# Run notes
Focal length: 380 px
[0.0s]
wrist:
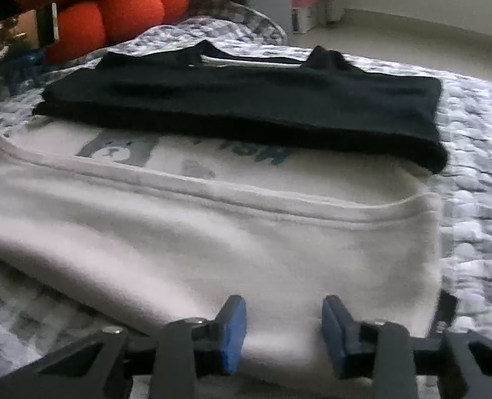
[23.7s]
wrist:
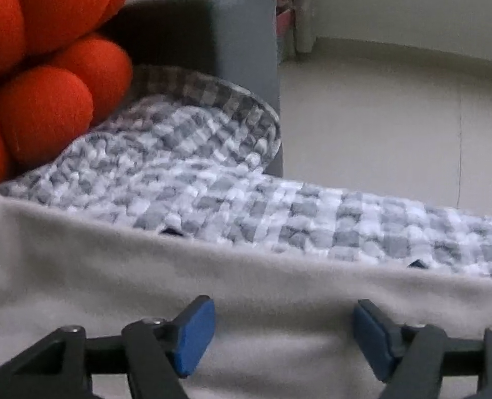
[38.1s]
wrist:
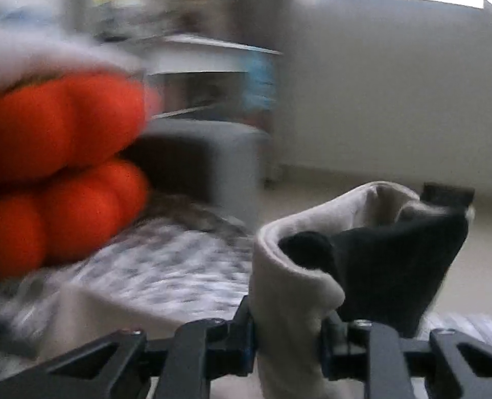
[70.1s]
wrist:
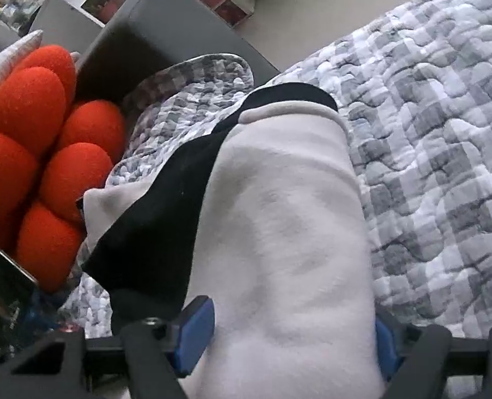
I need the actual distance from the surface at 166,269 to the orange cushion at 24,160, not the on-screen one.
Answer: 37.3 cm
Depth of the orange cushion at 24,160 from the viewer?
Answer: 46.2 cm
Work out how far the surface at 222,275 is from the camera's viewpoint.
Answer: 15.3 cm
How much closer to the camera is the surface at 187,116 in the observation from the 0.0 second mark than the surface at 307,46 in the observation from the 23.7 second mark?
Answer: 151.3 cm
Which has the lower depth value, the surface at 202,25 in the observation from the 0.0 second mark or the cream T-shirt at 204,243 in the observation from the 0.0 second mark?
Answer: The cream T-shirt at 204,243 in the observation from the 0.0 second mark
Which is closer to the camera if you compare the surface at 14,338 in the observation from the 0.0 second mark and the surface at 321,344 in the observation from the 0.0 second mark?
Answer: The surface at 321,344 in the observation from the 0.0 second mark
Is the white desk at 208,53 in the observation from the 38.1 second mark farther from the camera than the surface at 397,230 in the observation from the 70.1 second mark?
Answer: Yes
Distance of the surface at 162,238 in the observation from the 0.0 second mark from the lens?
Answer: 21.5 cm
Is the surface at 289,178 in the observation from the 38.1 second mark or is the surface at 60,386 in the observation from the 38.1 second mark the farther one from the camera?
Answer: The surface at 289,178 in the observation from the 38.1 second mark
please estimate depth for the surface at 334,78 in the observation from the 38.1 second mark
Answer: 193.3 cm
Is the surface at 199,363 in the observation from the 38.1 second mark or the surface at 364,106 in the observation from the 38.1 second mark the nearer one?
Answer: The surface at 199,363 in the observation from the 38.1 second mark
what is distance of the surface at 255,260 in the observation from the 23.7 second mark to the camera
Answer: 18.3 cm
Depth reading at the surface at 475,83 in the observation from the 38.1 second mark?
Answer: 164.7 cm
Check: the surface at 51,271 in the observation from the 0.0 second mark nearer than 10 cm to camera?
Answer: No
